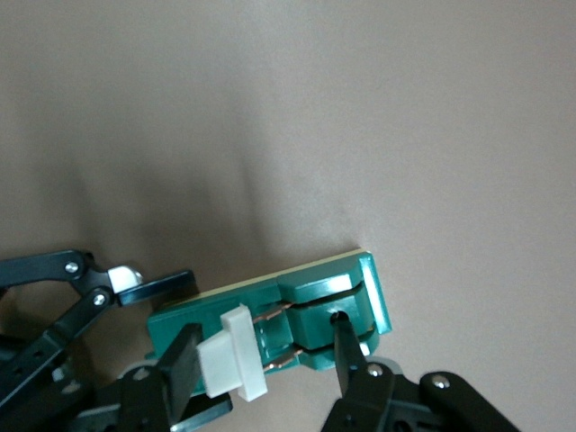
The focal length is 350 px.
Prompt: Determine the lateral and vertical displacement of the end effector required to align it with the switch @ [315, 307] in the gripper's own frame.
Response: Right 22 mm and up 19 mm

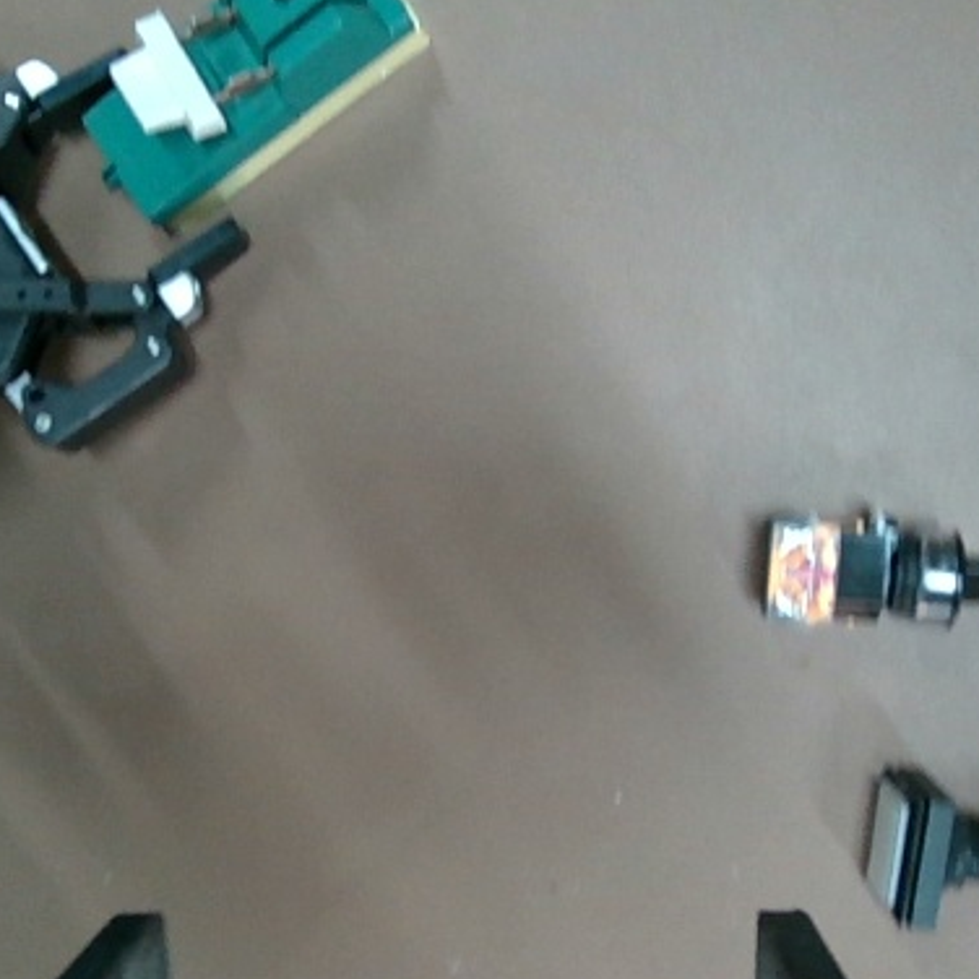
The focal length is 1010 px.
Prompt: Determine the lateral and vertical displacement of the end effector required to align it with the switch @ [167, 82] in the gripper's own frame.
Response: Left 106 mm and up 204 mm

